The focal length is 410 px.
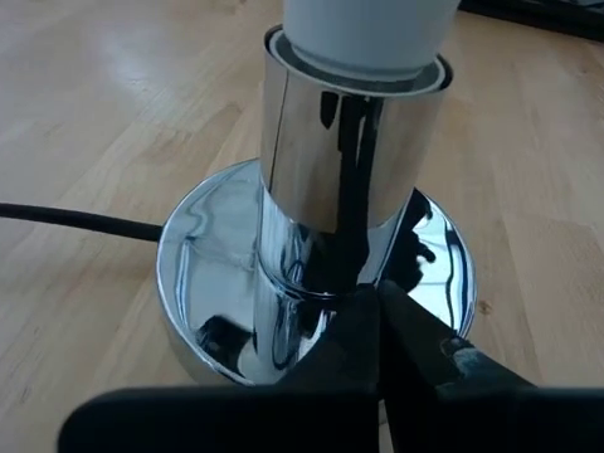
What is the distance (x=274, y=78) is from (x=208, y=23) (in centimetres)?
24.0

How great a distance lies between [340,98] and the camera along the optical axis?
0.075 meters

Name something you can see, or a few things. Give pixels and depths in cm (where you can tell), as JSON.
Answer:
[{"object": "chrome socket", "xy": [349, 139], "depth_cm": 8.0}, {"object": "black cord", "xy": [35, 215]}]

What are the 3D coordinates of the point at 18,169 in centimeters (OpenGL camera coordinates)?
(-10.9, 2.2, -16.7)

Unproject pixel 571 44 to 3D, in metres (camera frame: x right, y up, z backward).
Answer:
(0.254, 0.172, -0.360)

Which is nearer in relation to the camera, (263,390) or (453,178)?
(263,390)

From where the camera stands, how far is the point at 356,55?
72mm

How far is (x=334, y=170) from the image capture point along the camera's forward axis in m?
0.085

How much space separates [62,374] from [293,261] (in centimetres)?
6.9

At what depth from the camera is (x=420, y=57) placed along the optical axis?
74mm

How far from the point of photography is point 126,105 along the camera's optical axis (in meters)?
0.206

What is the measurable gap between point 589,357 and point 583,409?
0.125 m

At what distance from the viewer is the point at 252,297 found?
0.120 m

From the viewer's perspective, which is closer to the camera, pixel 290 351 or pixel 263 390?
pixel 263 390

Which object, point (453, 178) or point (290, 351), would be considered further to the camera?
point (453, 178)

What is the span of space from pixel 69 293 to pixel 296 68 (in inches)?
4.03

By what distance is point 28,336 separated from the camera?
12.1 cm

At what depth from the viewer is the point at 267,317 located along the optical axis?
0.378 feet
